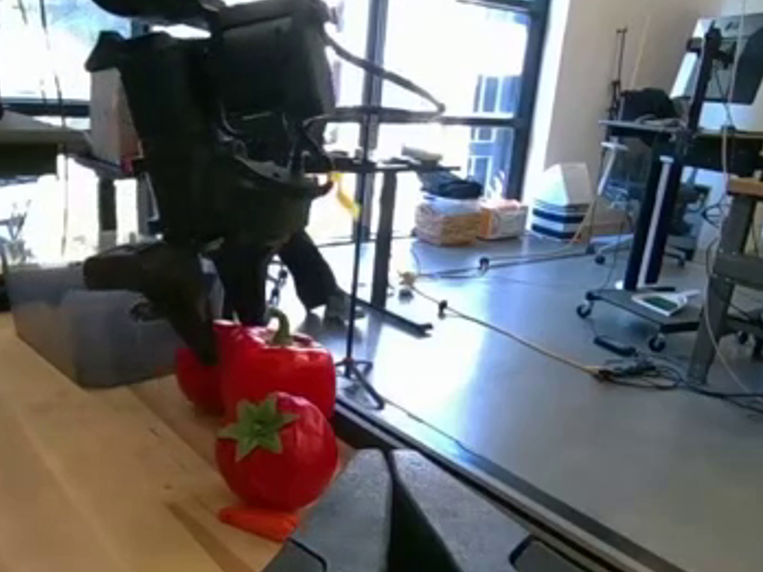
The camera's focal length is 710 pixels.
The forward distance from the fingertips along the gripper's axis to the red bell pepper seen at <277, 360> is 323 millimetres.
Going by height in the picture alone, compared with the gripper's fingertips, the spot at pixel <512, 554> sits lower.
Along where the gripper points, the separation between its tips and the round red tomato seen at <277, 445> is 249 millimetres.
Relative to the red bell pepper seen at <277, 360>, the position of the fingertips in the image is lower.
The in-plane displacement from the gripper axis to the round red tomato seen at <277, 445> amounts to 41 millimetres to the left and 123 millimetres down.
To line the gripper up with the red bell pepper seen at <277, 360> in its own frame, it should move 46 millimetres to the left and 101 millimetres down.
